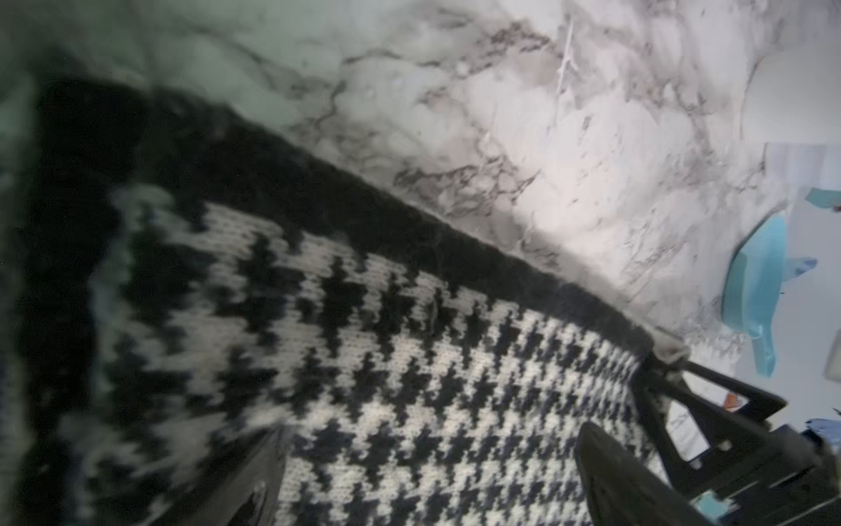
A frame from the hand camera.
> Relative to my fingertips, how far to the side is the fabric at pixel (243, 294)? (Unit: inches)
2.1 inches left to line up with the fabric at pixel (243, 294).
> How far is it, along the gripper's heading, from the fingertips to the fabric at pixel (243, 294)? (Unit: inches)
Close to 0.4 inches.
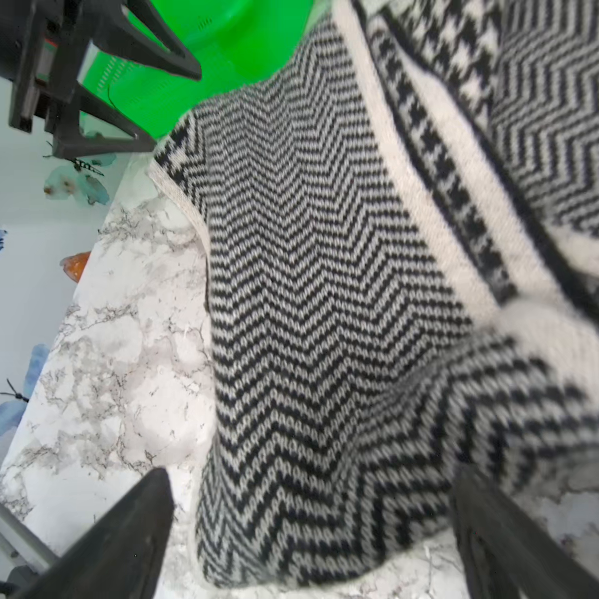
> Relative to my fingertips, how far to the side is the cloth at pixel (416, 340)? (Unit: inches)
2.4 inches right to line up with the cloth at pixel (416, 340).
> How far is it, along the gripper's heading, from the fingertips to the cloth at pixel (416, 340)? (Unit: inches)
Close to 3.8 inches.
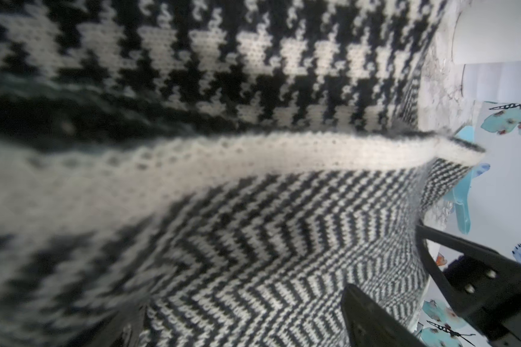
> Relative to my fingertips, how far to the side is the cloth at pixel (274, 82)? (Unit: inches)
0.6 inches right to line up with the cloth.
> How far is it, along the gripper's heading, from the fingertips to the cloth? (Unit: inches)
Close to 1.3 inches.
